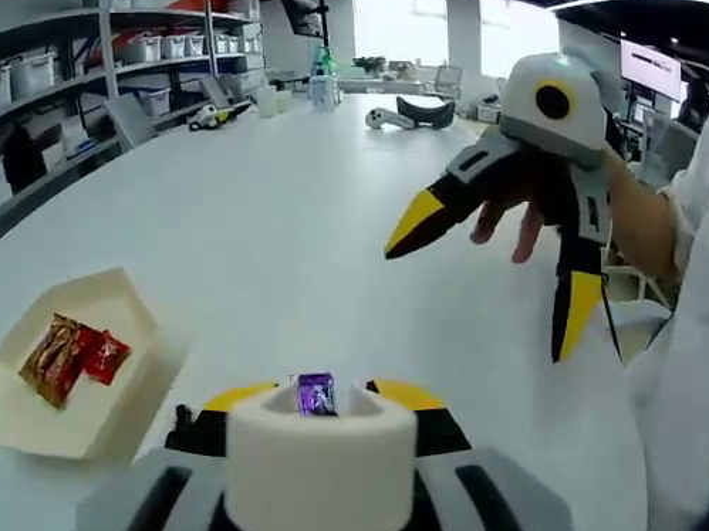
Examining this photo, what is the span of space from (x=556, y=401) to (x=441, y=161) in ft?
1.539

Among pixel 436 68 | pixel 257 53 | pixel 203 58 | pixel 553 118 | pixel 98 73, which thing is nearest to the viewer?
pixel 553 118

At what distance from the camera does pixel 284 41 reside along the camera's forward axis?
3814 millimetres

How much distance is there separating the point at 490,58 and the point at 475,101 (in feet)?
2.950

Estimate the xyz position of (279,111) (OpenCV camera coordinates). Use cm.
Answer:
(-27.6, -58.4, 100.5)

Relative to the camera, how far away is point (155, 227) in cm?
34.8

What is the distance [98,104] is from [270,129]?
2284mm

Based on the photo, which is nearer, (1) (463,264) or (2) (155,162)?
(1) (463,264)

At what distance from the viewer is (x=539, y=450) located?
0.135 meters

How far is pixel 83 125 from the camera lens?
1462mm

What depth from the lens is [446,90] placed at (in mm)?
3807

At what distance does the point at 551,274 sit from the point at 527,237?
9.1 centimetres

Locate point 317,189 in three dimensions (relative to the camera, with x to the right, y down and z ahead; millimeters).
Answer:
(-53, -110, 423)

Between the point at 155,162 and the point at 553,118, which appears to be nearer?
the point at 553,118

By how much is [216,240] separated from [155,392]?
0.648ft

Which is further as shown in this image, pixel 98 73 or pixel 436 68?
pixel 436 68

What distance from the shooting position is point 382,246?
0.308m

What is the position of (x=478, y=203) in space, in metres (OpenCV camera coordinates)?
(0.081, -0.039, 0.180)

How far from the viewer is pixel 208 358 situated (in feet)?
0.638

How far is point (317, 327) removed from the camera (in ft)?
0.733

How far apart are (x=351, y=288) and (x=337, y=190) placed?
20.5 cm

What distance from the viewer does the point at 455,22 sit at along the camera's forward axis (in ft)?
11.993

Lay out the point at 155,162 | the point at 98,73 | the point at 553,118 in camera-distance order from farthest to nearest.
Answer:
the point at 98,73, the point at 155,162, the point at 553,118
